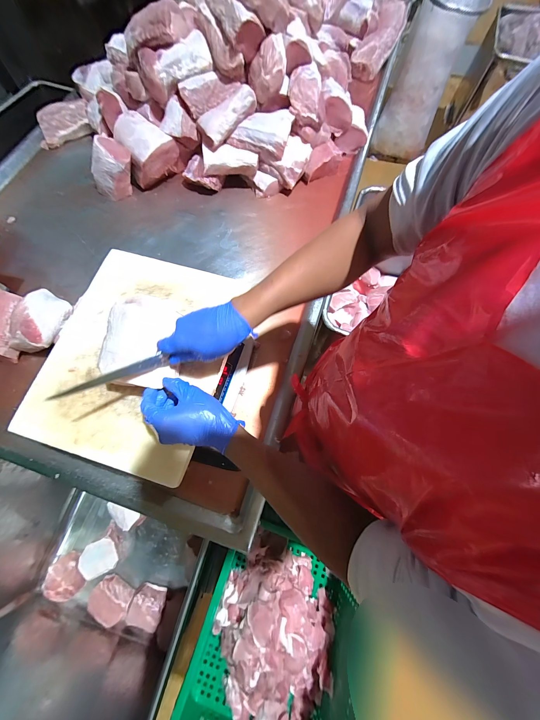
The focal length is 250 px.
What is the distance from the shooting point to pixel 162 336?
41.5cm

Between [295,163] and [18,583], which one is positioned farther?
[18,583]

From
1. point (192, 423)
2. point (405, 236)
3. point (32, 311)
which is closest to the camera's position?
point (405, 236)

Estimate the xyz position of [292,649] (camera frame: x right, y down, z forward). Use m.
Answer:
(0.055, 0.705, 0.617)

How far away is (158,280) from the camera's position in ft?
1.626

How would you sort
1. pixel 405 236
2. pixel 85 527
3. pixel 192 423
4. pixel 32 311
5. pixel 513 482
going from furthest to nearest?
pixel 85 527 > pixel 32 311 > pixel 192 423 > pixel 405 236 > pixel 513 482

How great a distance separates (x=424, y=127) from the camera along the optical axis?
5.872 feet

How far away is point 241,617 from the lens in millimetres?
671

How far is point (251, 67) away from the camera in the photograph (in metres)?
0.733

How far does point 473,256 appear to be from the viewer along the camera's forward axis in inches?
6.60

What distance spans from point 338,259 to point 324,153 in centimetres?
69.8

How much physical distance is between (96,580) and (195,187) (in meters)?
1.545

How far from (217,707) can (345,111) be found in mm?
1741

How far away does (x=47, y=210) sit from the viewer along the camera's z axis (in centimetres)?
84.9

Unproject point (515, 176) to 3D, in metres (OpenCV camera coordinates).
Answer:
(0.155, -0.116, 0.160)

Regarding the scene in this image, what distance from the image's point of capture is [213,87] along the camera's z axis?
0.729 metres

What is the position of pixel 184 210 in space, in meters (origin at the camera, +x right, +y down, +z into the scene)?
(-0.276, -0.486, 0.823)

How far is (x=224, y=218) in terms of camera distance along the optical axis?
0.793 metres

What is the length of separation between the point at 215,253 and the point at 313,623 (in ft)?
3.505

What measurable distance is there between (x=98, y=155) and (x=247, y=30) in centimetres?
51.8

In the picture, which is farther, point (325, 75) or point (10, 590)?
point (10, 590)

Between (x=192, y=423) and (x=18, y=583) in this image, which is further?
(x=18, y=583)

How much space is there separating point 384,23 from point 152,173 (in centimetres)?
115.8
